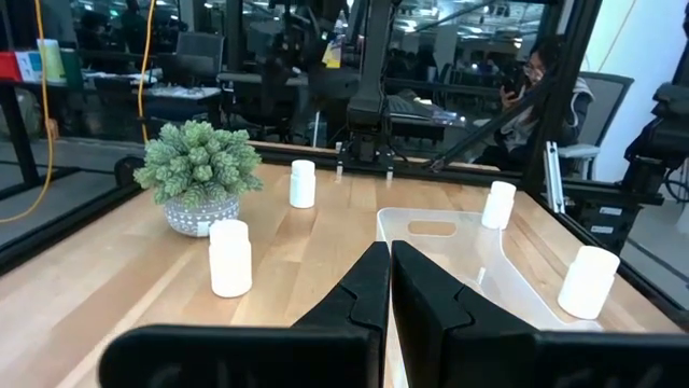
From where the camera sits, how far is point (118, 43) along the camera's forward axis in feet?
11.041

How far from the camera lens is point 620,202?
0.751m

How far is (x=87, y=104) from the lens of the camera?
12.614 ft

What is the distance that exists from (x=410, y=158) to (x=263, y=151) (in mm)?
386

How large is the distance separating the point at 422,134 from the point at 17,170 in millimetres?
3698

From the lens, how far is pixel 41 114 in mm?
3292

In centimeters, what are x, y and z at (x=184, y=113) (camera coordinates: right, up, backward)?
(-98.2, 50.1, -208.7)

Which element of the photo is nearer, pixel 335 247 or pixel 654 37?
pixel 335 247

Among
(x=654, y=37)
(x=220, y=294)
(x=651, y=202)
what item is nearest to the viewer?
(x=220, y=294)

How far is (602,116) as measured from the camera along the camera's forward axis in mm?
1694

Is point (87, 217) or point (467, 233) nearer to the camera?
point (467, 233)

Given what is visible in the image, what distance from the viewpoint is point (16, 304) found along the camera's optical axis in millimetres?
324

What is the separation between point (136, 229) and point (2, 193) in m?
3.171

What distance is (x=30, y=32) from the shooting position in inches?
121.68

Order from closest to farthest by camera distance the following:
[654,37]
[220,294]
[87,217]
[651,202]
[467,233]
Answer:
1. [220,294]
2. [467,233]
3. [87,217]
4. [651,202]
5. [654,37]

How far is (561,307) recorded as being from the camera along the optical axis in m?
0.396

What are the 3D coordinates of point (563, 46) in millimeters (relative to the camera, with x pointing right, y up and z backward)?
(410, 284, -652)

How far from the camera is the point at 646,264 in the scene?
7.079ft

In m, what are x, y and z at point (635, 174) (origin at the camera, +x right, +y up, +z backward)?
(0.630, 0.050, -0.751)

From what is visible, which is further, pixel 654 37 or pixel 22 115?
pixel 22 115

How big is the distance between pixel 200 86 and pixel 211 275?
236.7 centimetres

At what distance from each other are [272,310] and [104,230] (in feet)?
0.927

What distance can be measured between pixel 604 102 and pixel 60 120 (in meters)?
5.046
